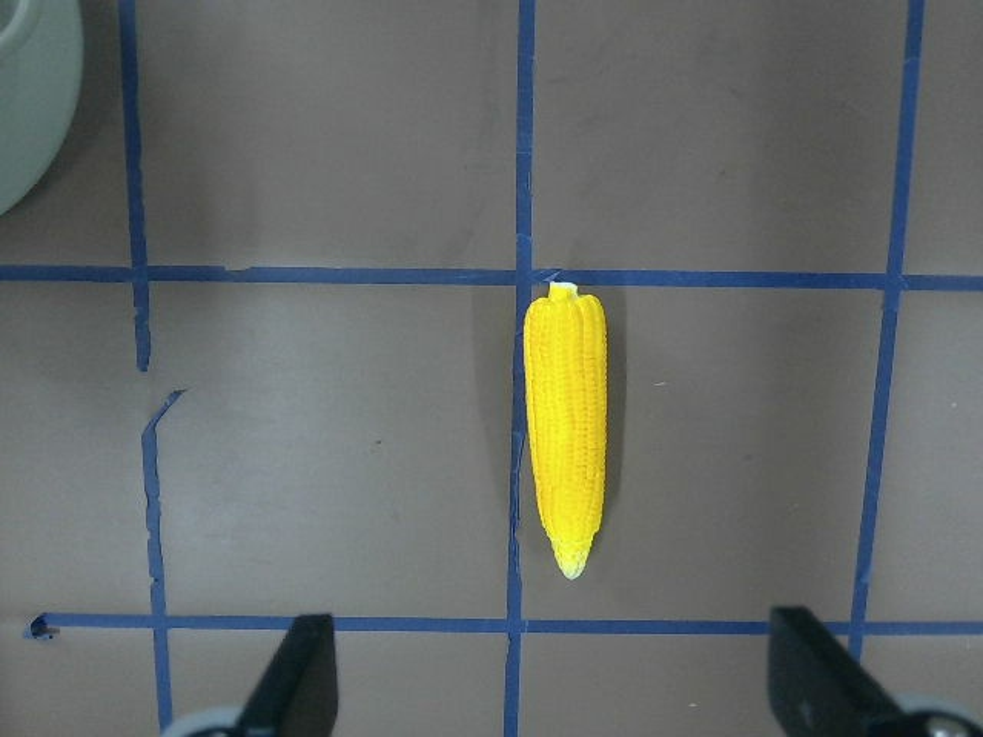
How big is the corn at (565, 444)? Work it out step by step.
Real size ~ 18.7 cm
Opposite edges: (565, 283), (565, 575)
Size in the image = 575 - 283 = 292 px
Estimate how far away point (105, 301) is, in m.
0.454
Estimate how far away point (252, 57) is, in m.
0.431
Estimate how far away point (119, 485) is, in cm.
47.4
